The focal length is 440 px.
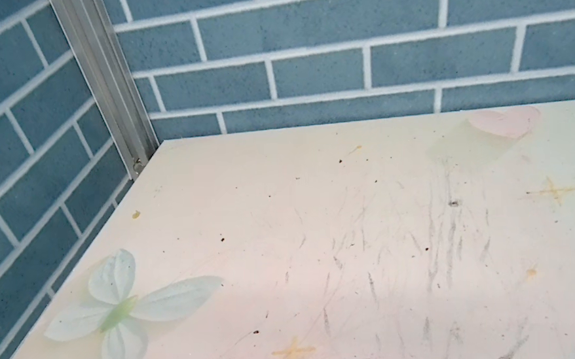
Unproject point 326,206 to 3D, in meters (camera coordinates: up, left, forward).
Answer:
(-0.022, -0.028, 0.328)

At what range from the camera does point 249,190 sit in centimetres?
36.5

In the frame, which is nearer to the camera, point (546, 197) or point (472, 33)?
point (546, 197)

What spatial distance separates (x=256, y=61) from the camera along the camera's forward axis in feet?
1.495

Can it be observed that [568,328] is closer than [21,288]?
Yes

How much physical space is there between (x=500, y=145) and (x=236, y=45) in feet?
0.815

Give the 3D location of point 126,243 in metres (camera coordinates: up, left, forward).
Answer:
(-0.048, 0.124, 0.337)

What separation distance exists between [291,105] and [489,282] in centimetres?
27.8

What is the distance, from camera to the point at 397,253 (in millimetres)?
275

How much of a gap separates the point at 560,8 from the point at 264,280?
307mm

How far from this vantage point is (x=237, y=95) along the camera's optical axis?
0.476 metres

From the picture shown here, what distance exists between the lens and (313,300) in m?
0.255

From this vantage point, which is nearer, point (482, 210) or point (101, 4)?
point (482, 210)

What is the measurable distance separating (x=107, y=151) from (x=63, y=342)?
26.5cm

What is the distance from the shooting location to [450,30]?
16.12 inches

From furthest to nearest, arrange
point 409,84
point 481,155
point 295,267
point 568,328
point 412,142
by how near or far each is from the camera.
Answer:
1. point 409,84
2. point 412,142
3. point 481,155
4. point 295,267
5. point 568,328

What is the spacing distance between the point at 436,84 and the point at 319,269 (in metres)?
0.232

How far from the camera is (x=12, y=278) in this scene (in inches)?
14.03

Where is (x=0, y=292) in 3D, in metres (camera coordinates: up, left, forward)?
(-0.085, 0.232, 0.343)

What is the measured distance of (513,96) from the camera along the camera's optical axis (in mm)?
423

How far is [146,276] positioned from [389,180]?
0.620 ft

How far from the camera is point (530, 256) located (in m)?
0.252

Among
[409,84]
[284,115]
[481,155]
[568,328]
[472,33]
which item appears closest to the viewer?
[568,328]
